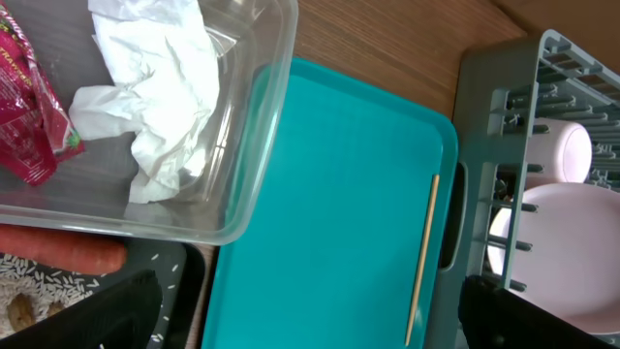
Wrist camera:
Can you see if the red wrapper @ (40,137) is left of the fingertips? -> yes
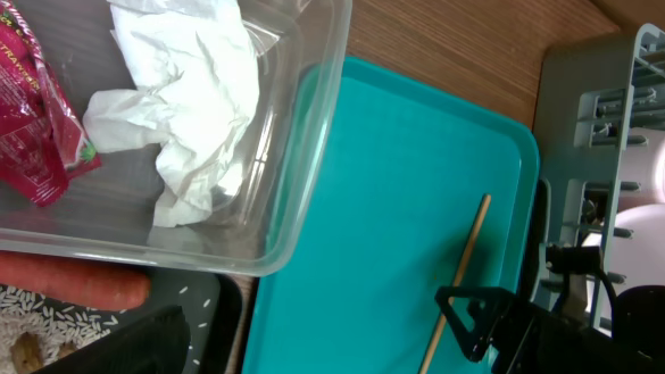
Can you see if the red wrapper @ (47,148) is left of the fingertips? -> yes
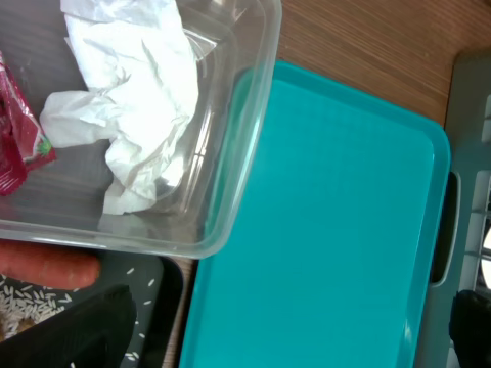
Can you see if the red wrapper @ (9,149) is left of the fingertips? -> yes
